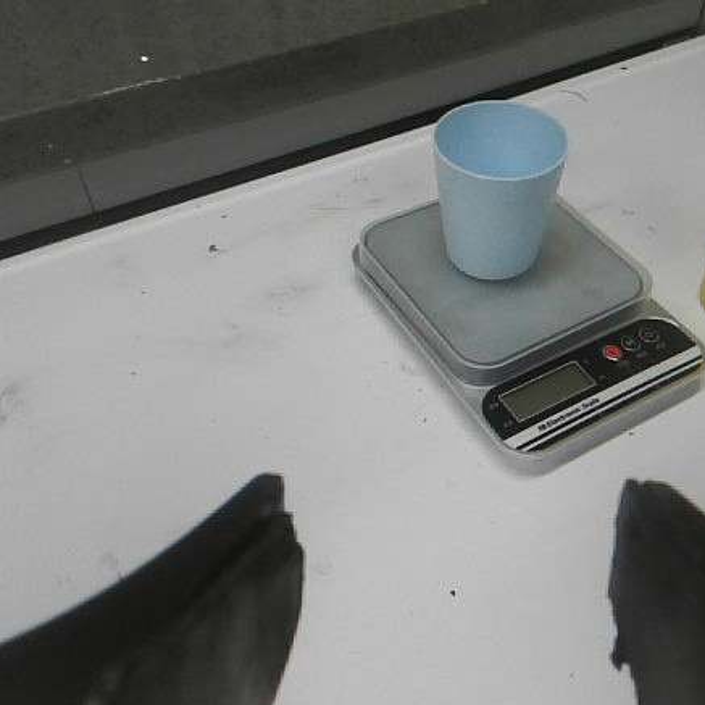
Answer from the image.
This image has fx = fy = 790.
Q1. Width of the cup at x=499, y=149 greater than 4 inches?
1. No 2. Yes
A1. 1

